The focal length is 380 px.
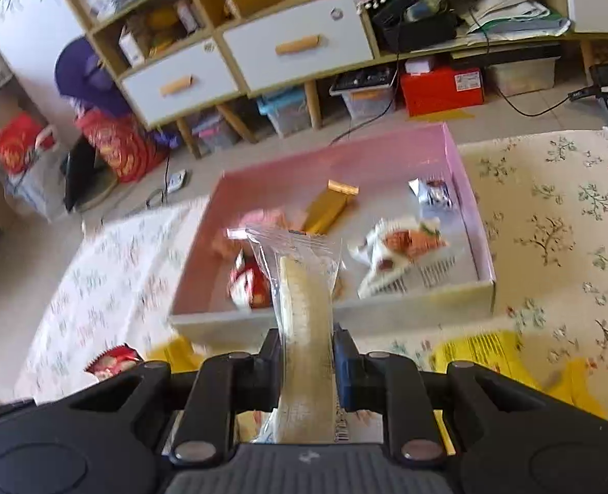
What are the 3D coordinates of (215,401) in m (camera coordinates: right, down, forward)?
(-0.018, 0.031, 0.072)

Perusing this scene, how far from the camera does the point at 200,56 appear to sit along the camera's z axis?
0.959 metres

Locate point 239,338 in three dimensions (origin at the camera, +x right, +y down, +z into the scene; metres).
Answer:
(-0.052, 0.073, 0.298)

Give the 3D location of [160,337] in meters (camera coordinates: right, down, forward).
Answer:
(-0.143, 0.090, 0.357)

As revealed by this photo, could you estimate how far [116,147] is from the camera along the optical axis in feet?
4.222

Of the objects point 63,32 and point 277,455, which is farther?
point 63,32

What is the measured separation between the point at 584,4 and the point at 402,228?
3.039 feet

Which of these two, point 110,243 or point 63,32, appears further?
point 63,32

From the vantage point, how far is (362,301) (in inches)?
9.65

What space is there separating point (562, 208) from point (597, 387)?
0.163 meters

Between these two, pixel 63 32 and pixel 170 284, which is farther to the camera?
pixel 63 32

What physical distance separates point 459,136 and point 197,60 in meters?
0.746

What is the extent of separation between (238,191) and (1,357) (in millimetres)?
1292

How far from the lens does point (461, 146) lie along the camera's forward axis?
14.99 inches

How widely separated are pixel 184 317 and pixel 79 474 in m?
0.257

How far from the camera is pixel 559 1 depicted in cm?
66.3

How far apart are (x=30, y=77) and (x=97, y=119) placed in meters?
0.617

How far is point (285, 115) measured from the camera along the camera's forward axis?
112.7 centimetres

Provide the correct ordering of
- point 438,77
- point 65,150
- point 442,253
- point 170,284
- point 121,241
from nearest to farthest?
point 442,253 → point 170,284 → point 121,241 → point 438,77 → point 65,150

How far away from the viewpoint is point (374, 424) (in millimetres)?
228

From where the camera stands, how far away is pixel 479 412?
6.4 cm

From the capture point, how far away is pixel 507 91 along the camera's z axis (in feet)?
2.971

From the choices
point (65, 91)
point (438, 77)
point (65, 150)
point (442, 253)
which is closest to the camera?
point (442, 253)
